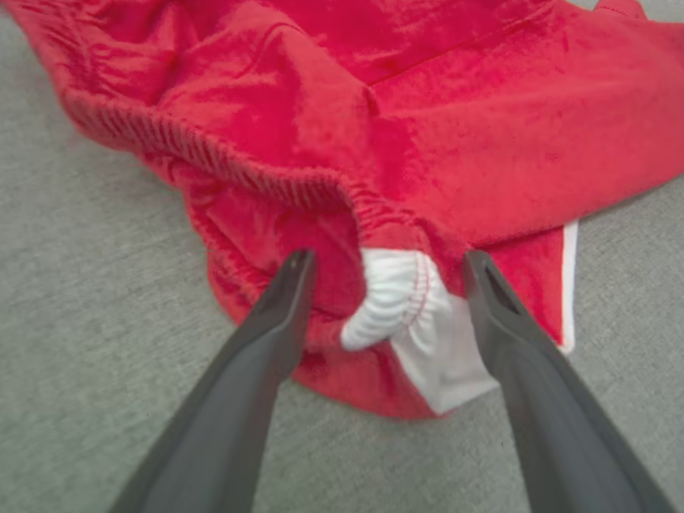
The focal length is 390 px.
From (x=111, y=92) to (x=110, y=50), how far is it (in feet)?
0.06

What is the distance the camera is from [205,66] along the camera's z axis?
0.14 meters

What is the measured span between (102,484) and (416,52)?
0.19m

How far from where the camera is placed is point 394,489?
0.11 meters

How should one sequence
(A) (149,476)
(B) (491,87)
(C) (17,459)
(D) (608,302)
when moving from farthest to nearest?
(B) (491,87) → (D) (608,302) → (C) (17,459) → (A) (149,476)

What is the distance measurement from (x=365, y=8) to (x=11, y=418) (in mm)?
185

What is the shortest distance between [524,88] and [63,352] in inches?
7.42

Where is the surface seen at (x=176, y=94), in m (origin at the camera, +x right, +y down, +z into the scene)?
(-0.055, -0.055, 0.137)

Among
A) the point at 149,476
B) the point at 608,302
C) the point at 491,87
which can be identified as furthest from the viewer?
the point at 491,87

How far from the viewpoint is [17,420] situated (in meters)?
0.11

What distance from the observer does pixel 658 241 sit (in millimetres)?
140

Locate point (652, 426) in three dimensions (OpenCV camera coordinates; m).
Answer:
(0.100, 0.056, 0.114)

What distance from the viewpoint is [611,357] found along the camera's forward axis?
0.12 m

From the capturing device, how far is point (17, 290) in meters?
0.13

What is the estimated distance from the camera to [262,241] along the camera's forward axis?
12.4 cm

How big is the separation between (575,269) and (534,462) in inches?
3.83

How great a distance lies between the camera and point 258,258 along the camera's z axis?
4.89 inches

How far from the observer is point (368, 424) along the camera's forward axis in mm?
114

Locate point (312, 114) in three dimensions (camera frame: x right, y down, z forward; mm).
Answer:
(-9, -45, 123)

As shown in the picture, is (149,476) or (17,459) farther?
(17,459)

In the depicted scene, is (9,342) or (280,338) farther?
(9,342)

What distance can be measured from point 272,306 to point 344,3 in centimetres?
14.4
